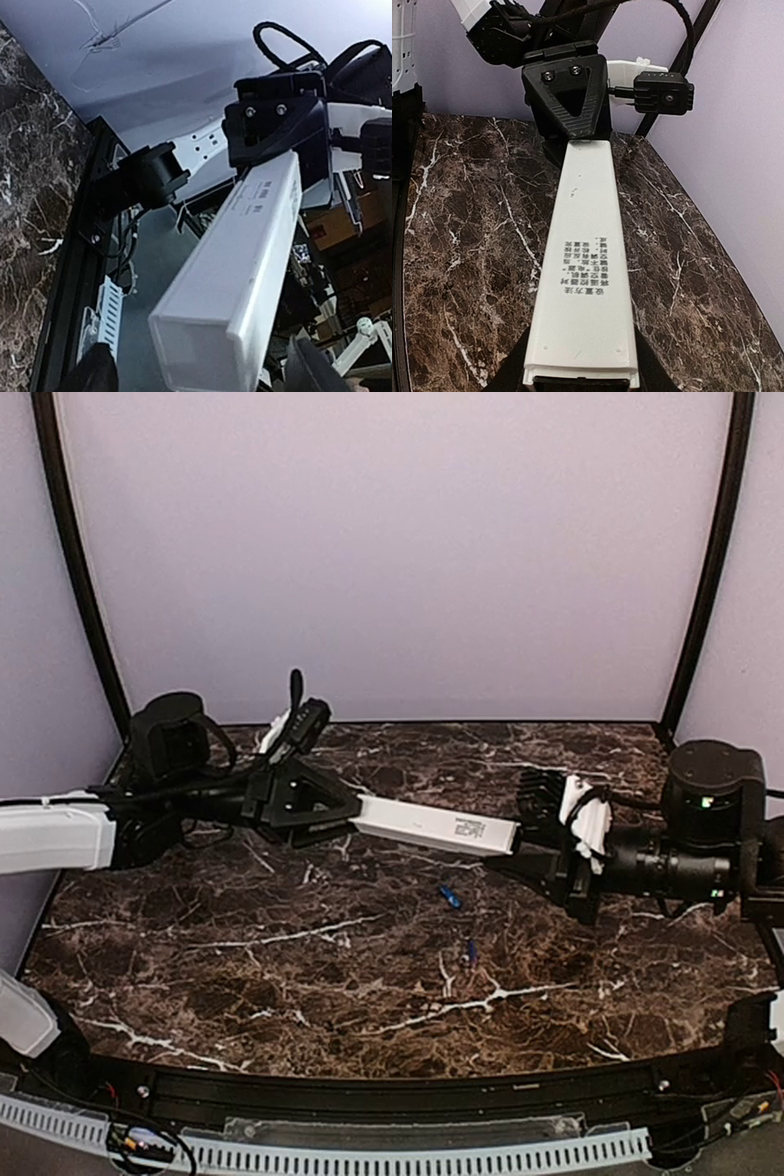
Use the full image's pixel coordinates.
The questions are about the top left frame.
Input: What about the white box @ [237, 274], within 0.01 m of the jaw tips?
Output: no
